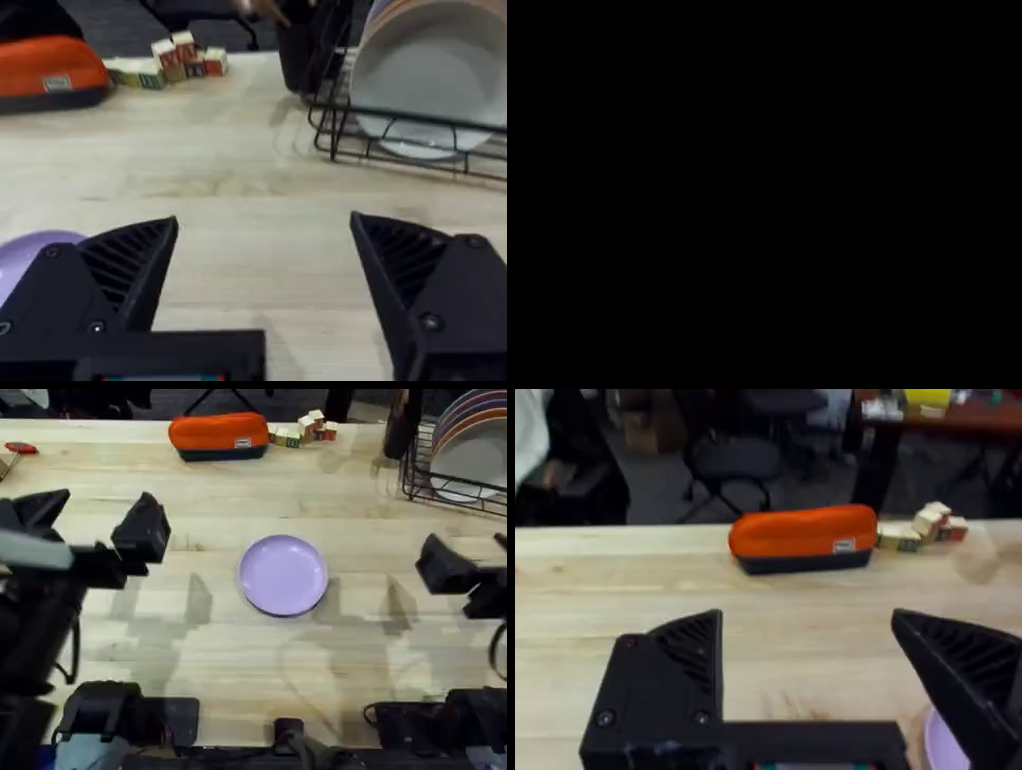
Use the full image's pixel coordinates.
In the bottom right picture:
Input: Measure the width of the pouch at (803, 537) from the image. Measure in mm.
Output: 90
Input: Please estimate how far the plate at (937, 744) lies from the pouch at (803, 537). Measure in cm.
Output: 31.7
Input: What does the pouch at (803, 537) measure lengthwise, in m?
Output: 0.226
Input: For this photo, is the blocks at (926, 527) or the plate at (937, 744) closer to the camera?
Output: plate
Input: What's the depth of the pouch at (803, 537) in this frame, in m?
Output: 0.583
